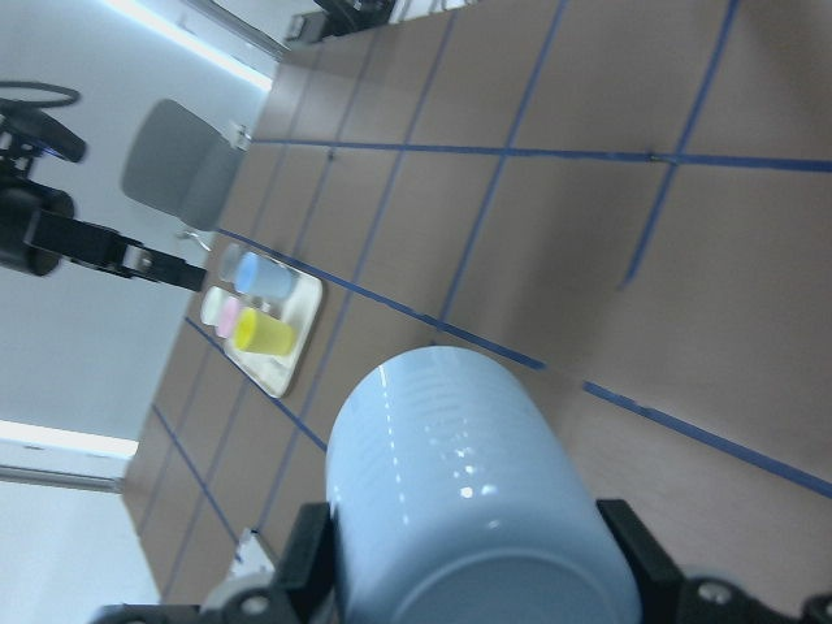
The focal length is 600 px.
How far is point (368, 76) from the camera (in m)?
1.145
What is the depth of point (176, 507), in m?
1.258
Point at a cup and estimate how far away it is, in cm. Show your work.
Position in the image: (258, 332)
Opposite edges: (237, 326), (292, 345)
Apparent size = √((292 - 237)² + (345 - 326)²) = 58 px
Actual size ≈ 9.8 cm
Distance from the camera = focal length × actual size / apparent size = 600 × 9.8 / 58 = 101.4 cm
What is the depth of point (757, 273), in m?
0.500
